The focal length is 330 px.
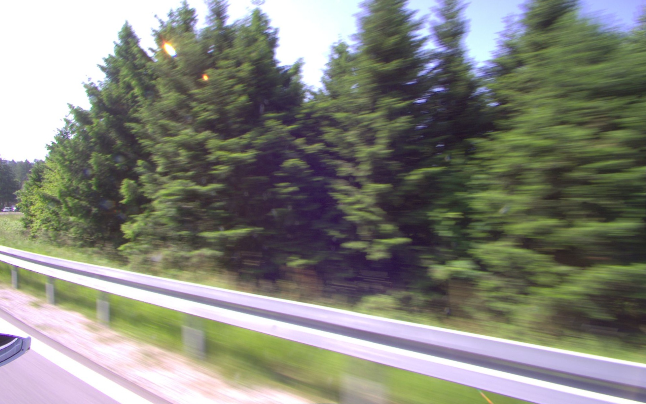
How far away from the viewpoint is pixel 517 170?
26.7 ft

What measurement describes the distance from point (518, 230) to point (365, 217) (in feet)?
11.5

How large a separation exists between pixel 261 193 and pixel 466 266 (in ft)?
20.8

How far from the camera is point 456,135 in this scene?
13.3 metres

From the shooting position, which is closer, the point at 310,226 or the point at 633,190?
the point at 633,190

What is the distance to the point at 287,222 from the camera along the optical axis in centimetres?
1056

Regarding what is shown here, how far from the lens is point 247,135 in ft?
37.1

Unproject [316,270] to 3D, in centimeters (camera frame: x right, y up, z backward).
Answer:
(-23, -194, -1076)

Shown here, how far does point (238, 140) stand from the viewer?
12515 mm

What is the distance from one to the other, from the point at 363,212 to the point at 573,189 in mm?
5074

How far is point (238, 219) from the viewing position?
10.5 m

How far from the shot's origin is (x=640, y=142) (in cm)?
609

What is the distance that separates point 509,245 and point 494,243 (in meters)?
0.42

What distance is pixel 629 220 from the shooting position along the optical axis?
19.2ft

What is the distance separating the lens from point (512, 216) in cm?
755

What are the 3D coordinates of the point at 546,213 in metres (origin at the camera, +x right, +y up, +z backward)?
(4.91, -0.11, -7.26)

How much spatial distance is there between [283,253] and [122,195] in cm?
1156

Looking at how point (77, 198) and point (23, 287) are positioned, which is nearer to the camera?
point (23, 287)

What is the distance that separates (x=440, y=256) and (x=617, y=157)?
4.39m

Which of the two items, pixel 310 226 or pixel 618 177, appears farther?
pixel 310 226

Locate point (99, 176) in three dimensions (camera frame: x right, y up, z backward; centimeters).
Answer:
(-1171, 160, -1726)

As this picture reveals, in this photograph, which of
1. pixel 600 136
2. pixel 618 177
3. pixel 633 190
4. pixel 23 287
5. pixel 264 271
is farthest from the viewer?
pixel 264 271

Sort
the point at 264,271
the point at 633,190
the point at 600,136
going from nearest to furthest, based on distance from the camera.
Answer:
the point at 633,190 → the point at 600,136 → the point at 264,271
